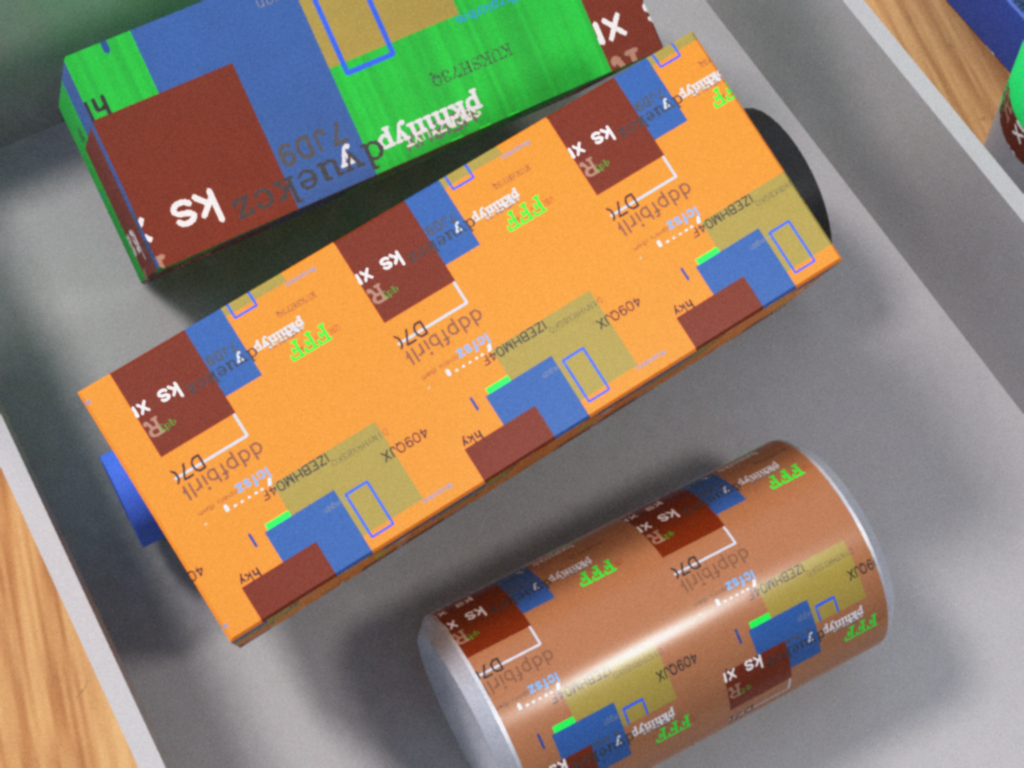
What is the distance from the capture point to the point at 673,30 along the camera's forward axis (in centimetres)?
66.7

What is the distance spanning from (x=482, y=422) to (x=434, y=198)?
0.196 ft

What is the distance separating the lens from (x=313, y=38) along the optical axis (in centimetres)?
53.7

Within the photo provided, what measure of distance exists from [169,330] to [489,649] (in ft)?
0.607

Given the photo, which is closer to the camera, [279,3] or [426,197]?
[426,197]

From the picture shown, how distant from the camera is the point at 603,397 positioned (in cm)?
47.1

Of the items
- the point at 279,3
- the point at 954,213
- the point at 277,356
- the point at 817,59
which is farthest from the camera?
the point at 817,59

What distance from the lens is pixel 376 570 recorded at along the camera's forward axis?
56.5 centimetres

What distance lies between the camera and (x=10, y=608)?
562mm

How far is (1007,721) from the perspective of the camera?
0.542 meters

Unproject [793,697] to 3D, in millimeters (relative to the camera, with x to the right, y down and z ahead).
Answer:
(84, 93, 545)

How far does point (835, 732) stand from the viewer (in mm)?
540

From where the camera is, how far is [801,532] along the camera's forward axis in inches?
19.66

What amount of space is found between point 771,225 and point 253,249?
20.9 cm

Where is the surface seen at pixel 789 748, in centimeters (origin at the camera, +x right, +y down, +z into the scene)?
(8.1, 10.7, 53.8)

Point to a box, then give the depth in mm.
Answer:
(313,103), 537 mm

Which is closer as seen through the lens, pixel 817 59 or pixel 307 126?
pixel 307 126
